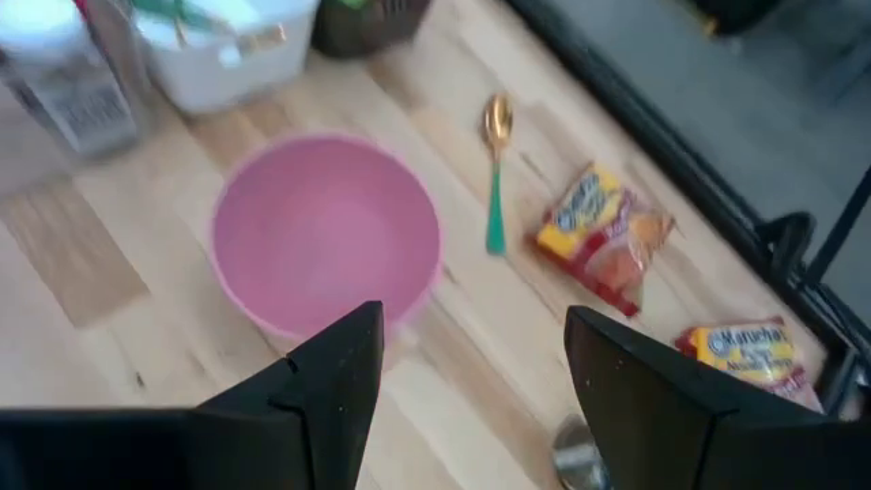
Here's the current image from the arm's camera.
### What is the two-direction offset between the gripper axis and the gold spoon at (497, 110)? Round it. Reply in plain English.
5 cm to the right and 3 cm up in the tool frame.

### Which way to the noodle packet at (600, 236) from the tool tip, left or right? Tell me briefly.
Going by the photo, right.

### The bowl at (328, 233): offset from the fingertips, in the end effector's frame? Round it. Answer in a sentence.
Move 9 cm to the left, 5 cm down and 23 cm forward.

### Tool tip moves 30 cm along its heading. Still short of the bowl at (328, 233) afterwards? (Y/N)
N

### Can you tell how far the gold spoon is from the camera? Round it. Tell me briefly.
It's 45 cm away.

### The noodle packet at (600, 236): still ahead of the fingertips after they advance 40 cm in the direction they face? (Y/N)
N

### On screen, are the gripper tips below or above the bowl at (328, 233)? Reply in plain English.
In the photo, the gripper tips are below the bowl at (328, 233).

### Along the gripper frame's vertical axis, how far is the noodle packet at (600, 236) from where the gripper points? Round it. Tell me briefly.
The gripper should go 7 cm down.

